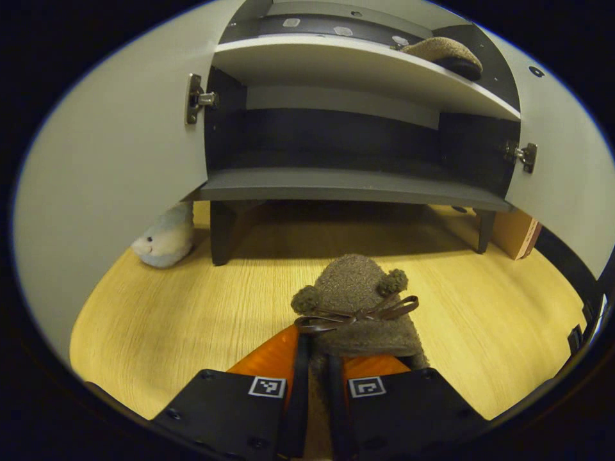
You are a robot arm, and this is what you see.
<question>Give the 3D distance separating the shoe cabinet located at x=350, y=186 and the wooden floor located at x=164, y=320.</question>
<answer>Somewhere around 11.5 inches.</answer>
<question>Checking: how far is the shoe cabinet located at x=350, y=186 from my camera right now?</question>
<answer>Close to 8.9 inches.</answer>
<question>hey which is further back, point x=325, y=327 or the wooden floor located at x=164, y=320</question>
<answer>I'd go with the wooden floor located at x=164, y=320.</answer>
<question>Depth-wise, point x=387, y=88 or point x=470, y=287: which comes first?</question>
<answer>Point x=470, y=287 is closer.</answer>
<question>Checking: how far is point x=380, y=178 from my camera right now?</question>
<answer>Estimated at 10.3 inches.</answer>
